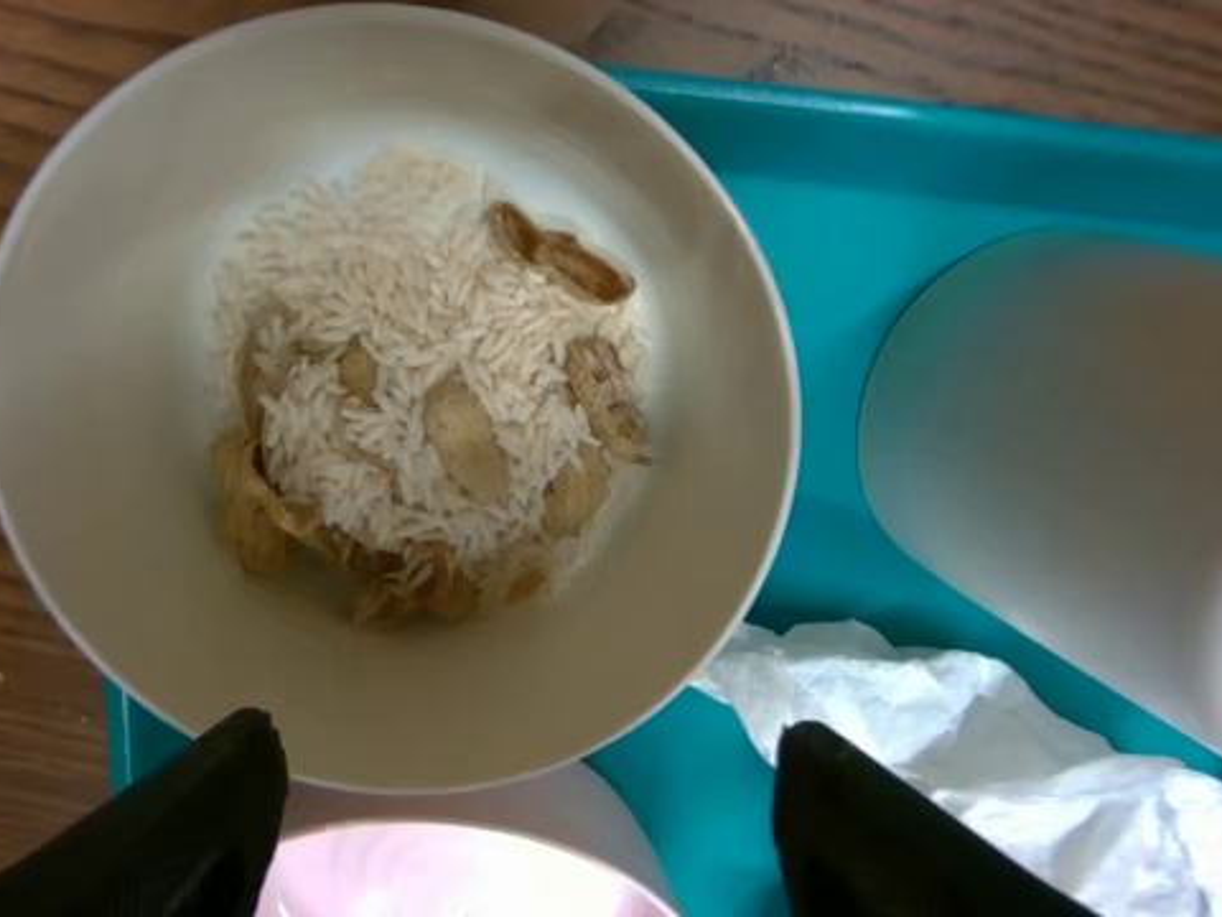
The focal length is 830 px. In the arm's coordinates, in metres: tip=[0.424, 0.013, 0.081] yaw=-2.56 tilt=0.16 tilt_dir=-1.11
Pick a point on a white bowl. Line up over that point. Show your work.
White bowl: pixel (454, 709)
Going straight down, the gripper lands at: (520, 533)
Gap right in the picture: about -0.012 m
Gap up in the picture: about -0.028 m
Picture right, in the arm's axes = (cos(yaw), sin(yaw)) = (cos(-2.56), sin(-2.56)) = (-0.836, -0.549)
Picture up, in the arm's axes = (-sin(yaw), cos(yaw)) = (0.549, -0.836)
Move = gap right * picture right + gap up * picture up = -0.012 * (-0.836, -0.549) + (-0.028) * (0.549, -0.836) = (-0.005, 0.030) m
Target = tip + move = (0.424, 0.013) + (-0.005, 0.030) = (0.419, 0.043) m
Distance to move = sqrt((-0.005)^2 + 0.030^2) = 0.030 m
Lined up already (within 0.02 m)? 0.030 >= 0.02, so no
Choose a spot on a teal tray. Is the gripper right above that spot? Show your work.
Teal tray: pixel (877, 182)
Going straight down, the gripper lands at: (520, 533)
Gap right in the picture: about 0.064 m
Gap up in the picture: about 0.065 m
Picture right, in the arm's axes = (cos(yaw), sin(yaw)) = (cos(-2.56), sin(-2.56)) = (-0.836, -0.549)
Picture up, in the arm's axes = (-sin(yaw), cos(yaw)) = (0.549, -0.836)
Move = gap right * picture right + gap up * picture up = 0.064 * (-0.836, -0.549) + 0.065 * (0.549, -0.836) = (-0.018, -0.089) m
Target = tip + move = (0.424, 0.013) + (-0.018, -0.089) = (0.406, -0.076) m
Distance to move = sqrt((-0.018)^2 + (-0.089)^2) = 0.091 m
Lined up (within 0.02 m)? 0.091 >= 0.02, so no
